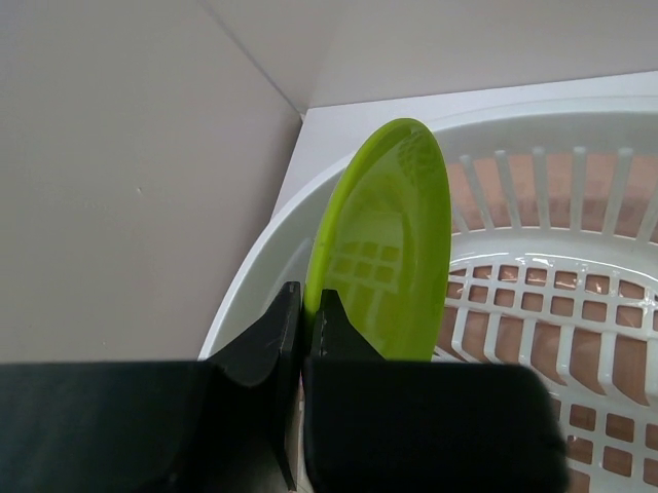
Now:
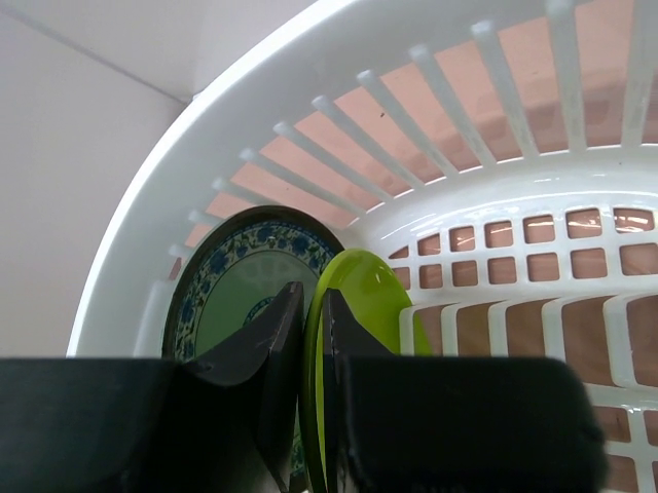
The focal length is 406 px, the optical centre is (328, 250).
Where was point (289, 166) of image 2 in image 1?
hidden
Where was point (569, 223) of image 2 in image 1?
[587, 281]
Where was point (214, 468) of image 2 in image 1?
on the gripper
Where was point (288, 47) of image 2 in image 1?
[465, 125]
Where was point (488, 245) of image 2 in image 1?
[527, 283]
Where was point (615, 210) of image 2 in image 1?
[620, 281]
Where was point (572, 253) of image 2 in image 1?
[585, 302]
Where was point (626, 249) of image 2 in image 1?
[623, 308]
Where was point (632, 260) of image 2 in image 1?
[624, 316]
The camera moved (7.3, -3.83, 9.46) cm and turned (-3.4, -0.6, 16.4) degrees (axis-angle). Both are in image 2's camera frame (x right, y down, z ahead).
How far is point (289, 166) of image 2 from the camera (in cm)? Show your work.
In image 1: hidden, so can't triangulate
Depth: about 20.4 cm
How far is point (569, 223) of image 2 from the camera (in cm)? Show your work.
In image 1: (587, 281)
Lens distortion: small
With the camera's turn undone = (587, 281) rotated by (3.4, 0.6, -16.4) degrees = (588, 182)
Shift in y = 182 - 223 = -41 px
Pixels from centre = 182 - 250 = -68 px
Depth = (focal length * move down - pixels from centre * move ahead) / shift = (406 * (-3.83) - (-68) * 9.46) / (-41) = (-1554.98 - (-643.28)) / (-41) = -911.7 / (-41) = 22.2 cm
